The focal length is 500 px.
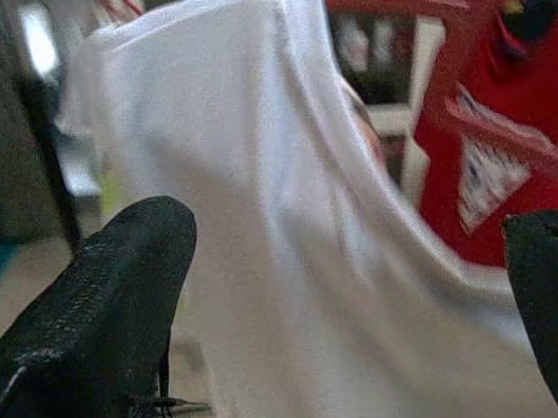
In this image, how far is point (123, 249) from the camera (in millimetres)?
77

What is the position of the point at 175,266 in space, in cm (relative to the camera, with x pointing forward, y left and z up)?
(9.5, 1.9, -1.1)

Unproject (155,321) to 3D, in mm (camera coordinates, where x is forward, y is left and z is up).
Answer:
(84, 20, -19)

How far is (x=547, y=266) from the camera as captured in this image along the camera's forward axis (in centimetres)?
8.2

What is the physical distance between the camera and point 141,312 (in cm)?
7.8

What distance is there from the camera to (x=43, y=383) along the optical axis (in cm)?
6.0

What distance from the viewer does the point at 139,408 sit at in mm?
77

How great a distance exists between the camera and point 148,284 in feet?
0.27

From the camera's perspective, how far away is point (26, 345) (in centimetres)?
6.2

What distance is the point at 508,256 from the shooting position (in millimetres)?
99
